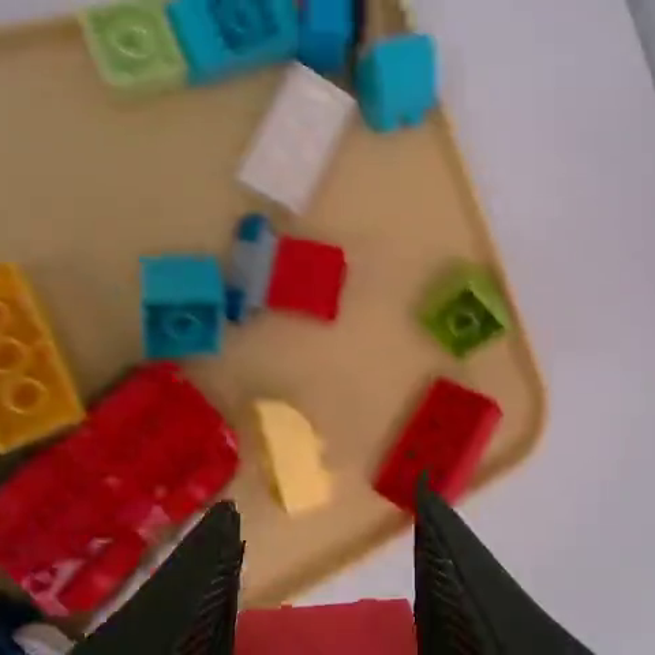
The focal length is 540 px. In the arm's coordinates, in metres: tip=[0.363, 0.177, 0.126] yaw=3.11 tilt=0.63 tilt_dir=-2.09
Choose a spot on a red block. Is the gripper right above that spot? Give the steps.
Red block: pixel (325, 631)
Spot straight below the gripper: (224, 446)
Gap right in the picture ≈ -0.003 m
Gap up in the picture ≈ -0.015 m
Picture right, in the arm's axes = (cos(yaw), sin(yaw)) = (cos(3.11), sin(3.11)) = (-1.000, 0.032)
Picture up, in the arm's axes = (-sin(yaw), cos(yaw)) = (-0.032, -1.000)
Move = gap right * picture right + gap up * picture up = -0.003 * (-1.000, 0.032) + (-0.015) * (-0.032, -1.000) = (0.003, 0.015) m
Goal = tip + move = (0.363, 0.177) + (0.003, 0.015) = (0.366, 0.192) m
Distance to move = sqrt(0.003^2 + 0.015^2) = 0.015 m
Lined up (within 0.02 m)? 0.015 < 0.02, so yes
